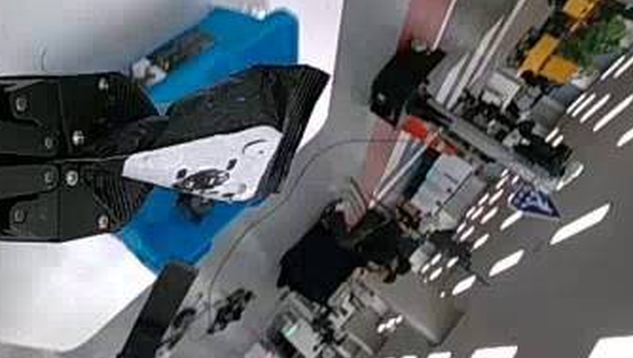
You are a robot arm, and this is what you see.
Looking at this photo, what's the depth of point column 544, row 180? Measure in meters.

3.070m

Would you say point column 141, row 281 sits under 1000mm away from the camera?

yes

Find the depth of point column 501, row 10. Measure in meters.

5.181m

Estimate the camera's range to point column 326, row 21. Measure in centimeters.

56.2cm

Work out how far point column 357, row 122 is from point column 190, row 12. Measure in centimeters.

339.7cm

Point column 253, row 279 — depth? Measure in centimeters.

442.1cm

